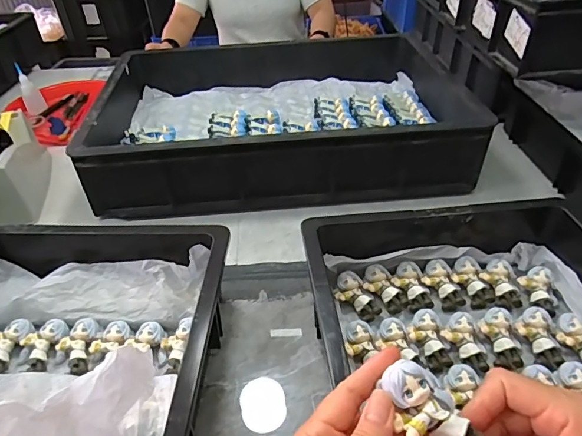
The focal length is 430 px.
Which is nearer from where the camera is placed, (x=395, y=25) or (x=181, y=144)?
(x=181, y=144)

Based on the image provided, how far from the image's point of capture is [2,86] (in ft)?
3.22

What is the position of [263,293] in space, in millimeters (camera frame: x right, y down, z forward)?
(-33, 92, 519)

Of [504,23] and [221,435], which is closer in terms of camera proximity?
[221,435]

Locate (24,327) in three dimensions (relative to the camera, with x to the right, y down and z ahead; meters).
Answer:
(-0.284, 0.117, 0.450)

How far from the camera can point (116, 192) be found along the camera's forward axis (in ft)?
1.99

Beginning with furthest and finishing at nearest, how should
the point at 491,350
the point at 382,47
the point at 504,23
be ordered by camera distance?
the point at 382,47 > the point at 504,23 > the point at 491,350

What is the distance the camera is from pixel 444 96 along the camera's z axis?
70.8 cm

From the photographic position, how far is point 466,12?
82.8 centimetres

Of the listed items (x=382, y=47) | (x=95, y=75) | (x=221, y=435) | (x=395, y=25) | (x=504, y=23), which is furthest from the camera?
(x=395, y=25)

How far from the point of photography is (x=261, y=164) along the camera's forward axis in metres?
0.60

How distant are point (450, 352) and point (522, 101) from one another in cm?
47.4

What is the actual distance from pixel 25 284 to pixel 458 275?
0.49 metres

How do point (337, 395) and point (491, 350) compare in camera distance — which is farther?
point (491, 350)

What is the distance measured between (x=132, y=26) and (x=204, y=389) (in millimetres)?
2328

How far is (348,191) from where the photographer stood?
64.2cm

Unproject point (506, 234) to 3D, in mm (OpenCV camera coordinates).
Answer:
(269, 21, 543)

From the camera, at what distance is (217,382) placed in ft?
1.41

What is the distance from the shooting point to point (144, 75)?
0.86 meters

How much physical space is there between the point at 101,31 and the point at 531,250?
2.44m

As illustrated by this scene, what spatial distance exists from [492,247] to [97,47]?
2445 mm

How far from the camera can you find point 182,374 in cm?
33.3

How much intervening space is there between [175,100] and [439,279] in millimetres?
614
